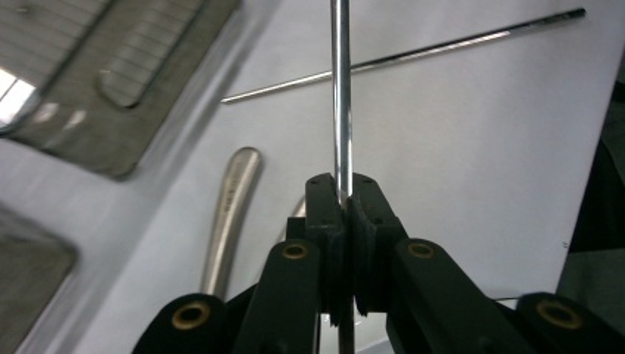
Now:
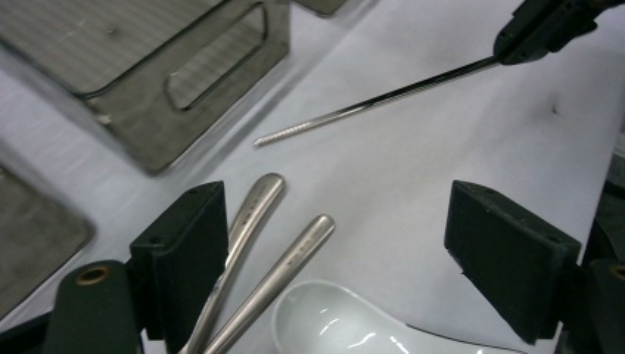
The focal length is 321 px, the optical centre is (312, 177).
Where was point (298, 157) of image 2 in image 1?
[274, 129]
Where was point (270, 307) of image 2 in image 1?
hidden
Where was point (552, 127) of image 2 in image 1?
[550, 42]
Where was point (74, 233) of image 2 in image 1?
[55, 259]
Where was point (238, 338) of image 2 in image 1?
hidden
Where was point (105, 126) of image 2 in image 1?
[45, 151]
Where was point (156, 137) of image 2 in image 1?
[111, 144]
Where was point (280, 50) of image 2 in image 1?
[230, 1]
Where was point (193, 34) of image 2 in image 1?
[113, 18]
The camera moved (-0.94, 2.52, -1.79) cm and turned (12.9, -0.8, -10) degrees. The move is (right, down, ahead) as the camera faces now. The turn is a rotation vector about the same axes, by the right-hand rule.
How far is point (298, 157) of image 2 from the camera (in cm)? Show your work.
In image 1: (274, 129)
Lens distortion: small
Without the rotation = (274, 129) rotated by (-12.9, 0.8, 10) degrees = (281, 196)
Parallax in y = 196 - 157 = 39 px
Pixels from centre = 196 - 177 = 19 px
Depth = (focal length * move down - pixels from centre * move ahead) / parallax = (321 * 2.52 - 19 * (-1.79)) / 39 = (808.92 - (-34.01)) / 39 = 842.93 / 39 = 21.6 cm
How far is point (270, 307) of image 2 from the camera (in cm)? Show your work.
In image 1: hidden, so can't triangulate
Estimated depth: about 17.1 cm
